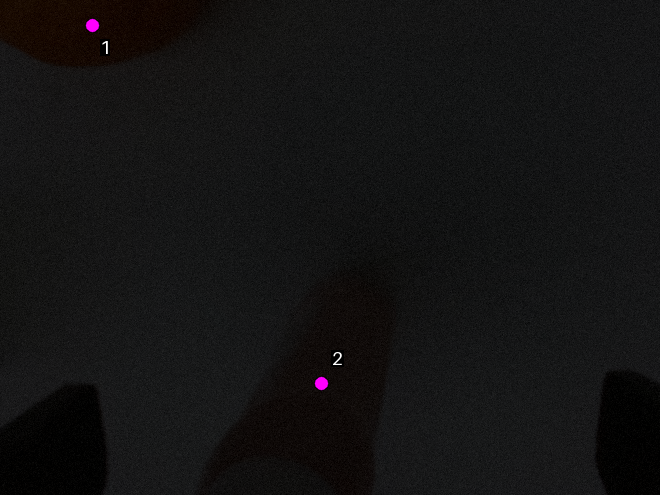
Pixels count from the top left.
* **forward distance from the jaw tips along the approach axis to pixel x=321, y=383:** 27 mm
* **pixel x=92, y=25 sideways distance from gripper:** left: 62 mm
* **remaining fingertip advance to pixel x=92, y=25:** 63 mm
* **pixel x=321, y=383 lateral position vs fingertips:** left: 6 mm
